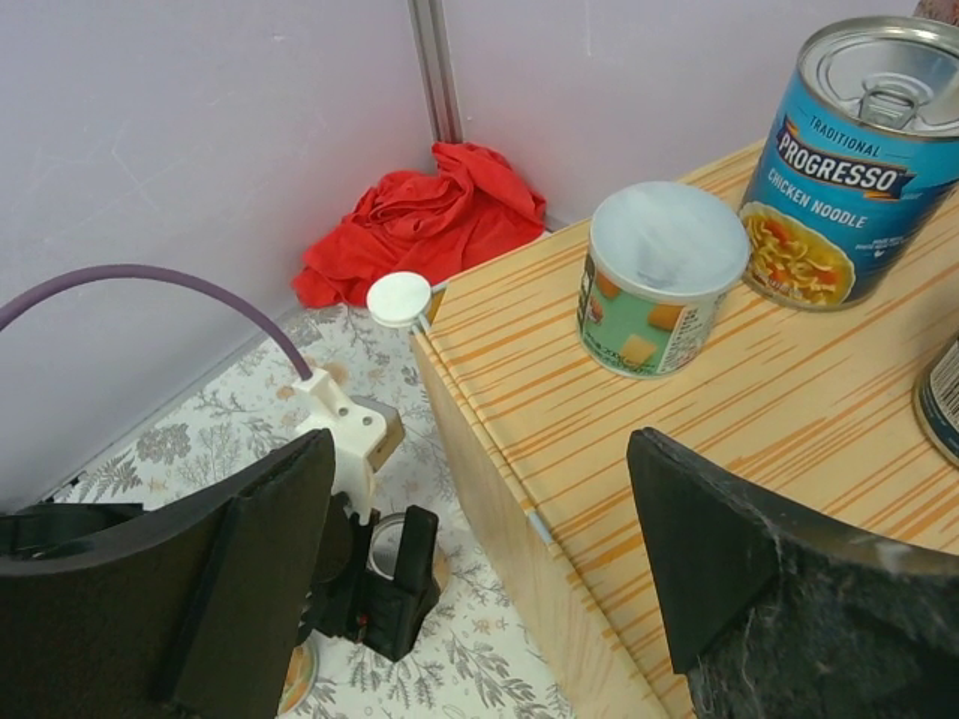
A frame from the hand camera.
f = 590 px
Input: Looking down the gripper's axis, how far ahead of the tips is the pull-tab lid at pixel (887, 71)? I need it in inches. Digits only.
Output: 7.0
Input: Looking down the gripper's axis, how far ahead of the tips is the can at pixel (667, 255)? I need it in inches. Digits only.
Output: 4.4
Input: Looking down the gripper's axis, how far ahead of the tips is the white cap at pixel (397, 298)? I need it in inches. Digits only.
Output: 6.0
